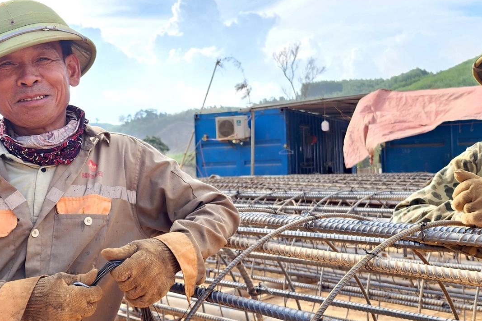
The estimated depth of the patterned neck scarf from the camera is 4.6 feet.
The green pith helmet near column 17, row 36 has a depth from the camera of 4.5 feet.
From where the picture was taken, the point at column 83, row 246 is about 4.4 feet away.
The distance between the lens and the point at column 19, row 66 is 4.6 feet.
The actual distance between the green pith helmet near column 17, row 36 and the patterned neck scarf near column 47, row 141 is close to 0.8 feet.
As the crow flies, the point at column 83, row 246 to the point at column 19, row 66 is 1.4 feet.
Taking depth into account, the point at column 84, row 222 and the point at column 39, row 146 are 0.7 feet apart.
